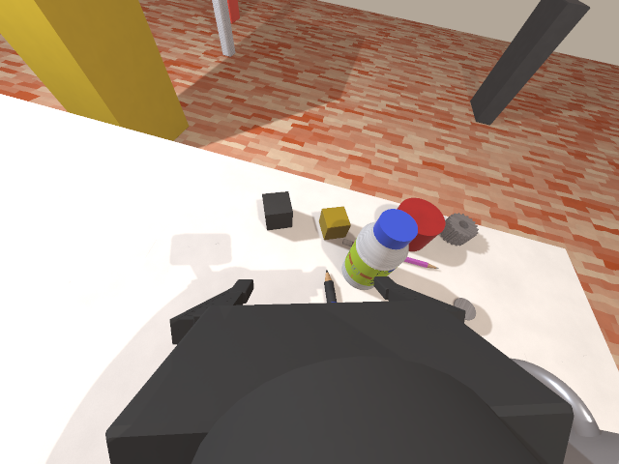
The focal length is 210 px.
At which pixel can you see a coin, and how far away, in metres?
(467, 306), 0.231 metres

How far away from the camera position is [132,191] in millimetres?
270

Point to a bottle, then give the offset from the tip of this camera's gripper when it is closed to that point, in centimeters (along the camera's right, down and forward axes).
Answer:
(379, 248), offset (5.2, -2.2, 2.1)

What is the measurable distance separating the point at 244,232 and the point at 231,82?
6.358ft

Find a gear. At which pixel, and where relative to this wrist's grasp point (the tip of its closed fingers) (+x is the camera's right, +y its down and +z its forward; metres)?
[456, 232], offset (0.176, -0.035, 0.111)

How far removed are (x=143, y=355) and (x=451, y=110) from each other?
7.799ft

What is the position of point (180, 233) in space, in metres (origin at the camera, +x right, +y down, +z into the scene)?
(-0.149, 0.002, 0.246)

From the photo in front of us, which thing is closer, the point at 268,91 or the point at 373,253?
the point at 373,253

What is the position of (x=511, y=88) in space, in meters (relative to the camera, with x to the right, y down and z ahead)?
(1.427, -1.016, 1.510)

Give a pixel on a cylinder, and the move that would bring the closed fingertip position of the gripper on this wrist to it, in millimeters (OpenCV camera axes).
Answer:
[425,220], offset (127, -48, 93)

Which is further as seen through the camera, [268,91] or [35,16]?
[268,91]

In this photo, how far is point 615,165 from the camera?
1.591 meters

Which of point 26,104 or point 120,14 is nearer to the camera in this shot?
point 26,104

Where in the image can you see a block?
(334, 222)

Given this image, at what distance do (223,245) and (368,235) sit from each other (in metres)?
0.161

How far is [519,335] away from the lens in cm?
22.2

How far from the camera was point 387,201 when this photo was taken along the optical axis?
0.304 metres

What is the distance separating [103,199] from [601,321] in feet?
5.609

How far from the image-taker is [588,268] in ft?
3.508

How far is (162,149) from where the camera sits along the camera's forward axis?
316mm

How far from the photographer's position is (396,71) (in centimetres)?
211.7

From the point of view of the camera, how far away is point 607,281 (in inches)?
40.85
